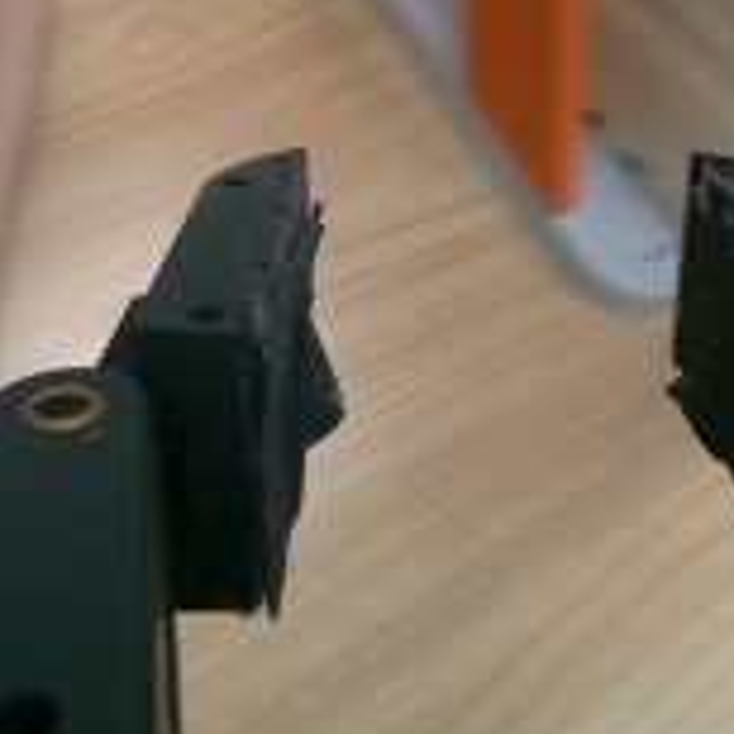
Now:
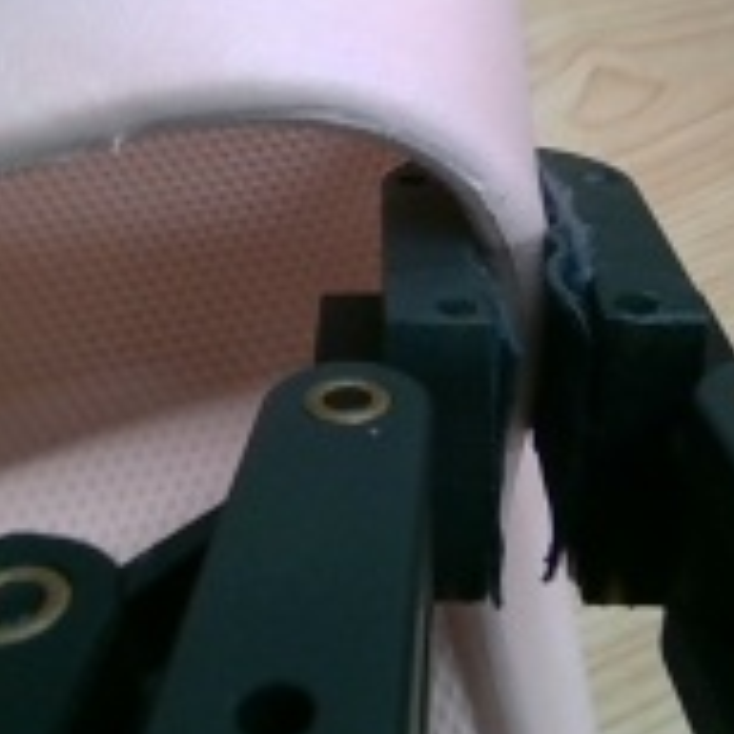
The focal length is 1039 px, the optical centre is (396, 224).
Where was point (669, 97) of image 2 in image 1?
[201, 33]
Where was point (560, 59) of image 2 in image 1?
[104, 12]
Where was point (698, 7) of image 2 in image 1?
out of view
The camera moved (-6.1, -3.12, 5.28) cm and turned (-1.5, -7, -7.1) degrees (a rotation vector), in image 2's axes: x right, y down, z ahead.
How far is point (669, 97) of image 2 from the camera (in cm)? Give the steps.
In image 1: (201, 33)
Lens distortion: small
With the camera's turn undone = (201, 33) rotated by (1.5, 7, 7.1) degrees = (355, -7)
Shift in x = 355 - 669 = -314 px
Pixels from centre = 355 - 396 = -41 px
Depth = (focal length * move right - pixels from centre * move ahead) / shift = (1039 * (-6.1) - (-41) * 5.28) / (-314) = (-6337.9 - (-216.48)) / (-314) = -6121.42 / (-314) = 19.5 cm
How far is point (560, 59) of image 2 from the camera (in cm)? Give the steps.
In image 1: (104, 12)
Lens distortion: small
With the camera's turn undone = (104, 12) rotated by (1.5, 7, 7.1) degrees = (265, -37)
Shift in x = 265 - 560 = -295 px
Pixels from centre = 265 - 396 = -131 px
Depth = (focal length * move right - pixels from centre * move ahead) / shift = (1039 * (-6.1) - (-131) * 5.28) / (-295) = (-6337.9 - (-691.68)) / (-295) = -5646.22 / (-295) = 19.1 cm
